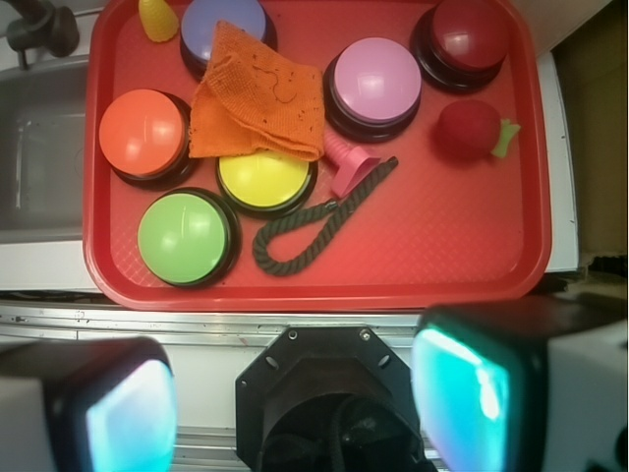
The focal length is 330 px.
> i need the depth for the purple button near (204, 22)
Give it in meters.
0.256 meters
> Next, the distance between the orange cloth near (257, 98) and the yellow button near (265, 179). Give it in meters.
0.058 meters
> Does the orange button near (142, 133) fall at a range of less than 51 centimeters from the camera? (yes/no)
Yes
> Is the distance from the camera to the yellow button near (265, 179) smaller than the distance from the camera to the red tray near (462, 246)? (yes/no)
Yes
